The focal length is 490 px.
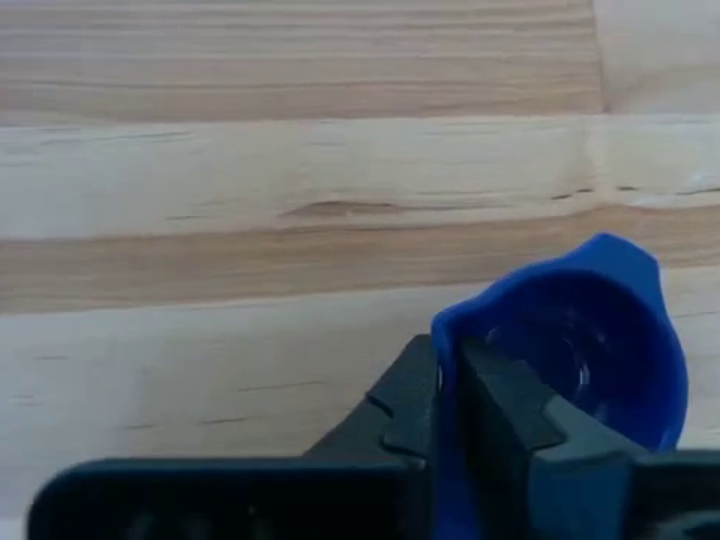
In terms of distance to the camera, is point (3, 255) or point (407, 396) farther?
point (3, 255)

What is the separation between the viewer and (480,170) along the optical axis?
0.420ft

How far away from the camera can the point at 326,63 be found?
0.423 ft

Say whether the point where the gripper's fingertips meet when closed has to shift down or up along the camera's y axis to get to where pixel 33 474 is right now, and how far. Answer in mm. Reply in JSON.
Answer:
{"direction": "down", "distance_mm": 27}

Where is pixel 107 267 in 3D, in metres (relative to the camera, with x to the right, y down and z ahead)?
(-0.060, -0.001, 0.121)

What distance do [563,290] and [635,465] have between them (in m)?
0.085

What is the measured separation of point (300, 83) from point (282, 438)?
90 mm

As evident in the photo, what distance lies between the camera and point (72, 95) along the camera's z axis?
125mm

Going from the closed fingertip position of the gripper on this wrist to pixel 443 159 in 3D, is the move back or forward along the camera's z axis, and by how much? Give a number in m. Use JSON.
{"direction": "forward", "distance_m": 0.020}

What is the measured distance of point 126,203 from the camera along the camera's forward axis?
123mm

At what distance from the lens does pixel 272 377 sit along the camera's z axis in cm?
12.0

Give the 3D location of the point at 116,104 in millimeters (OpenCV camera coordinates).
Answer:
(-60, -41, 125)

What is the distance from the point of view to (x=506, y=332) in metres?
0.117

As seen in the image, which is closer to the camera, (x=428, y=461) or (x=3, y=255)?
(x=428, y=461)

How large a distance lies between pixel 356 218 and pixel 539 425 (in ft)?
0.246

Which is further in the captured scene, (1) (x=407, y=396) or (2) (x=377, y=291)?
(2) (x=377, y=291)

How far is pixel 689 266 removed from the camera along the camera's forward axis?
5.04 inches

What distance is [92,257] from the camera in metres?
0.121

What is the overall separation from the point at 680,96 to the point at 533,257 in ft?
0.221

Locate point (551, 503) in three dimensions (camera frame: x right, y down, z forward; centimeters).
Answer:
(2.1, 2.6, 5.1)

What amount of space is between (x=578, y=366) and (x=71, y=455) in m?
0.123

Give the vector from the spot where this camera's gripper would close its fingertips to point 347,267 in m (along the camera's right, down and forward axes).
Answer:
(-0.023, -0.019, 0.016)

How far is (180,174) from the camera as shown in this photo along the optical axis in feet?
0.407

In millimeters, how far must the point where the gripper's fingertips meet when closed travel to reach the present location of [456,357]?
12

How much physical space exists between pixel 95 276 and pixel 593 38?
14.7cm
